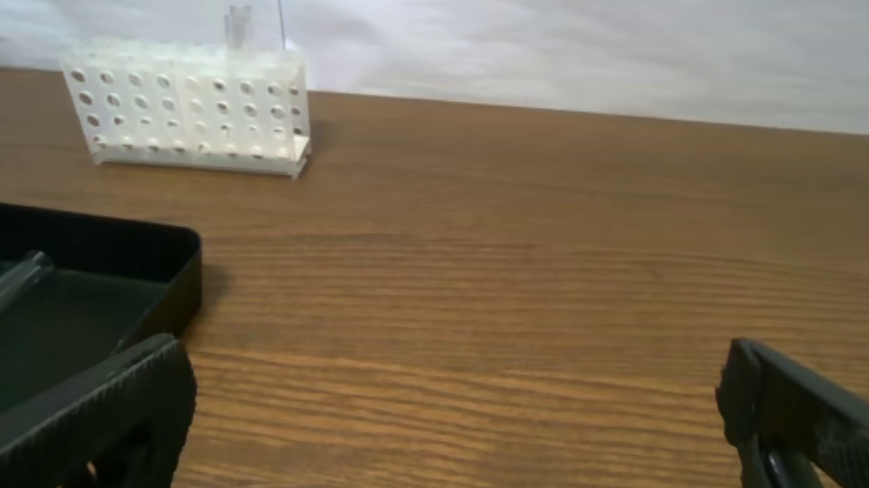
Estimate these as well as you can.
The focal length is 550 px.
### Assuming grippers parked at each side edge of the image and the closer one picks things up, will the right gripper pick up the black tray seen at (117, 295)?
no

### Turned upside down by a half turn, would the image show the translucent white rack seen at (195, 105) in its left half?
no

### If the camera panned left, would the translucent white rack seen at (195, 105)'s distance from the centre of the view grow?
no

